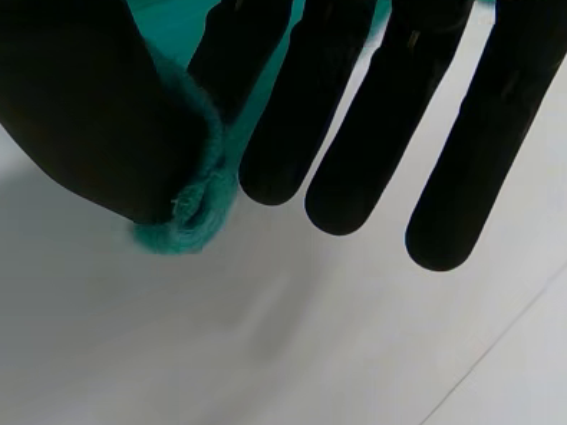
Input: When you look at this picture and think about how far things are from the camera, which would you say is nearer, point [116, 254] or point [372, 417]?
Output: point [116, 254]
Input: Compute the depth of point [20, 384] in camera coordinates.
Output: 16.4 cm
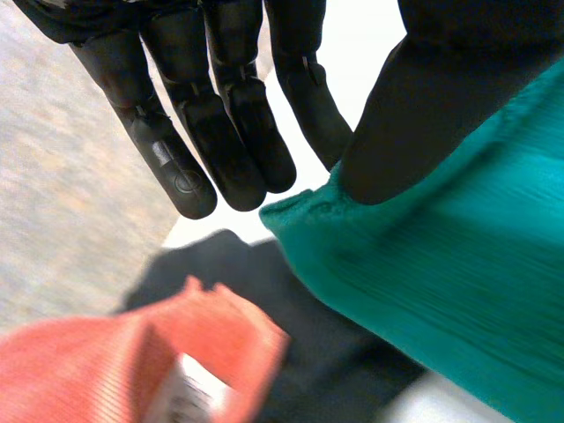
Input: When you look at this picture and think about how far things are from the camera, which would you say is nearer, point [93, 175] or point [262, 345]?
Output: point [262, 345]
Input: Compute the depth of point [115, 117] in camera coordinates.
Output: 48.2 cm
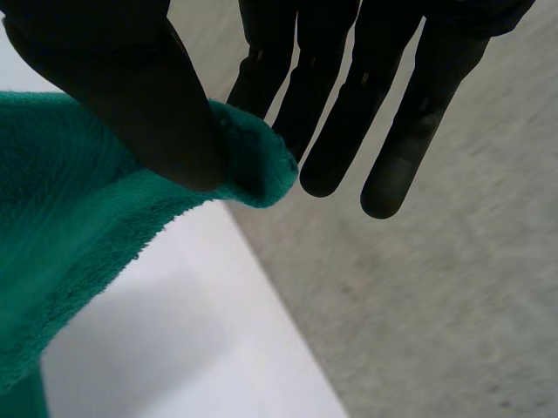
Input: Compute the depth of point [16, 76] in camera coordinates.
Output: 43.0 cm
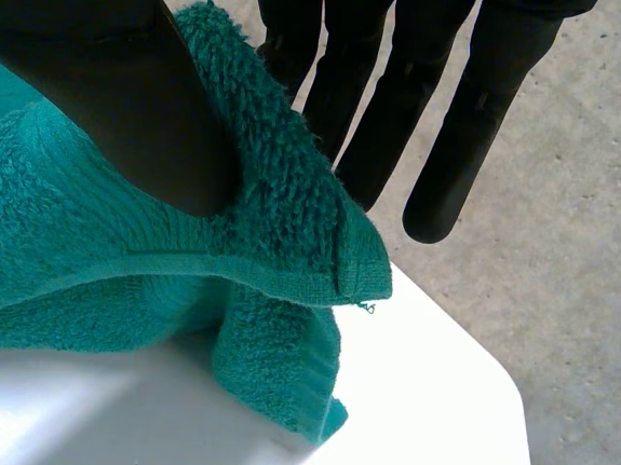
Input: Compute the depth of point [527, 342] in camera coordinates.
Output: 60.1 cm
